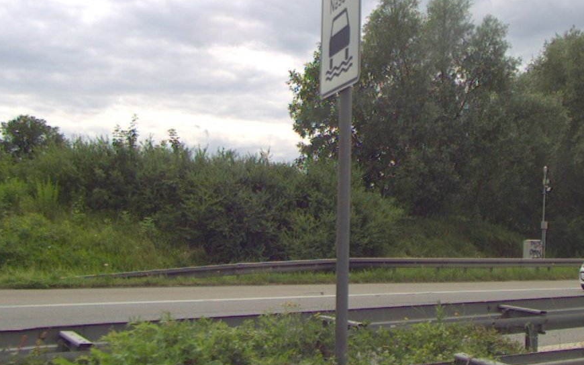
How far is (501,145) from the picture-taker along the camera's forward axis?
33.4 metres

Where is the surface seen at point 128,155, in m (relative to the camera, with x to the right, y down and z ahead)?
(-6.17, -0.96, 24.83)

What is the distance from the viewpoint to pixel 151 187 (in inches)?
936

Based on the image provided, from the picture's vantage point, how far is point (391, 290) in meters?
15.8

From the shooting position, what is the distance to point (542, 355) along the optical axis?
168 inches

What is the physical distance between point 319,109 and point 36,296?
25260 mm

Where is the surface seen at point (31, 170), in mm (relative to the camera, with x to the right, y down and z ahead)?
(-9128, -418, 22955)

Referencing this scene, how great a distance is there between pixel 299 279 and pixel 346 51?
50.9 feet

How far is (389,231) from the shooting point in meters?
26.1

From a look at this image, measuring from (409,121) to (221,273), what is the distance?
58.5 feet

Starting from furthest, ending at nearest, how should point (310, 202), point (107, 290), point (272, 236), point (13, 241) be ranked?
point (310, 202)
point (272, 236)
point (13, 241)
point (107, 290)

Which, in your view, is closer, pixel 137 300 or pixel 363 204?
pixel 137 300

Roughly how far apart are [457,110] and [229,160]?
15400mm

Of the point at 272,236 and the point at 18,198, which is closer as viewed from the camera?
the point at 18,198

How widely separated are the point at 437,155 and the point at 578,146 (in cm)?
906

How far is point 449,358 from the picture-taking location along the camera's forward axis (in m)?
3.78

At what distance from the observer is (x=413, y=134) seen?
34.7m

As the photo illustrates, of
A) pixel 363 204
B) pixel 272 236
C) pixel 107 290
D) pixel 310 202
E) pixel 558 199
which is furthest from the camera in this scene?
pixel 558 199

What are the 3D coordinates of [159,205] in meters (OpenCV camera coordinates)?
(-4.82, 0.81, 23.84)

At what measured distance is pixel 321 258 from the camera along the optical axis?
66.7ft

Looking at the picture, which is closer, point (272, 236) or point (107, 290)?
point (107, 290)

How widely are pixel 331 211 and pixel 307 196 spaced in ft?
4.82

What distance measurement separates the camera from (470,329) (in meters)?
4.88
